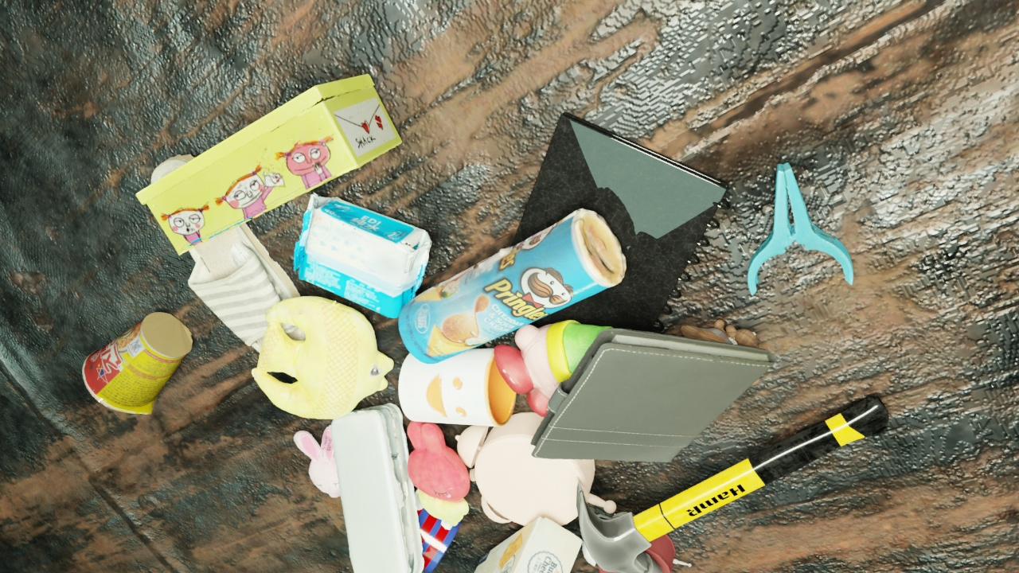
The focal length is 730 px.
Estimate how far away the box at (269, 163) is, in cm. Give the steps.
Opposite edges: (155, 219), (383, 103)
Actual span ≈ 24.4 cm
Span in the image = √((383 - 155)² + (219 - 103)²) = 256 px
Distance = focal length · actual span / span in the image = 730 · 24.4 / 256 = 69.6 cm
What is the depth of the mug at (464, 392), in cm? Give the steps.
Opposite edges: (397, 394), (516, 395)
Actual span ≈ 12.8 cm
Span in the image = √((516 - 397)² + (395 - 394)²) = 119 px
Distance = focal length · actual span / span in the image = 730 · 12.8 / 119 = 78.5 cm
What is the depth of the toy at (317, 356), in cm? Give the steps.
Opposite edges: (253, 368), (393, 367)
Actual span ≈ 16.1 cm
Span in the image = √((393 - 253)² + (368 - 367)²) = 140 px
Distance = focal length · actual span / span in the image = 730 · 16.1 / 140 = 84.0 cm
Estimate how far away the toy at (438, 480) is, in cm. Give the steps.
Opposite edges: (411, 421), (457, 524)
Actual span ≈ 12.9 cm
Span in the image = √((457 - 411)² + (524 - 421)²) = 113 px
Distance = focal length · actual span / span in the image = 730 · 12.9 / 113 = 83.3 cm
